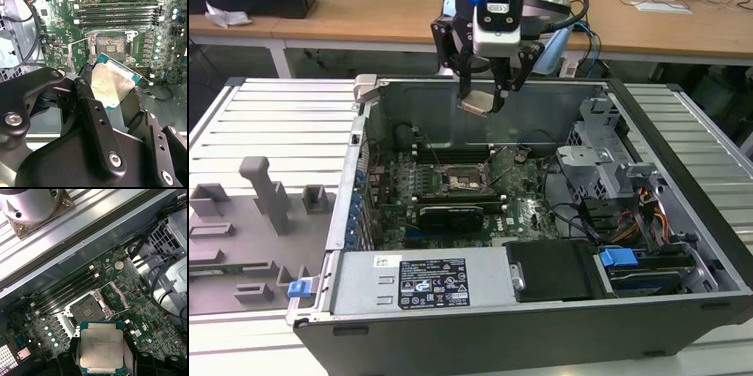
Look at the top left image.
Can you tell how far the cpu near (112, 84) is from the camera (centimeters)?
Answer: roughly 14.4 centimeters
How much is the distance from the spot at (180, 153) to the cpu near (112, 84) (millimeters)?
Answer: roughly 78 millimeters
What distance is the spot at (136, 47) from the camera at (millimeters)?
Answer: roughly 308 millimeters
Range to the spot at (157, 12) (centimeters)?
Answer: roughly 26.3 centimeters
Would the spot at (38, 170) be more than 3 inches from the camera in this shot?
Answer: no
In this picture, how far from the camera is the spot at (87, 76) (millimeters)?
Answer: roughly 129 millimeters
